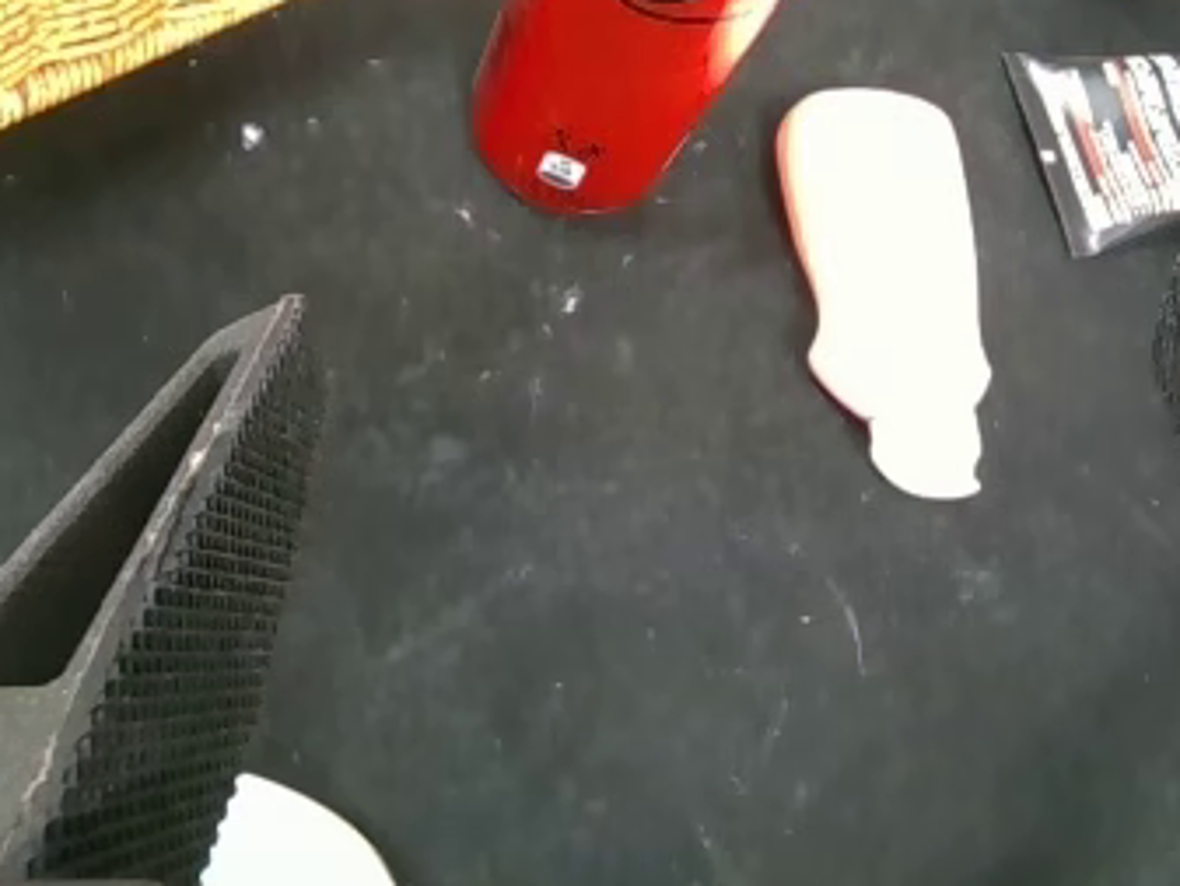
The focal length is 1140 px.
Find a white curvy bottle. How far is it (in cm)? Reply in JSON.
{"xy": [866, 138], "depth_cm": 31.9}
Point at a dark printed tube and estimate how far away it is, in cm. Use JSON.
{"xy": [1171, 131], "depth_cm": 37.6}
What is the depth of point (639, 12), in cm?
23.1
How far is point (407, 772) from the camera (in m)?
0.241
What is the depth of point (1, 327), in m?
0.245
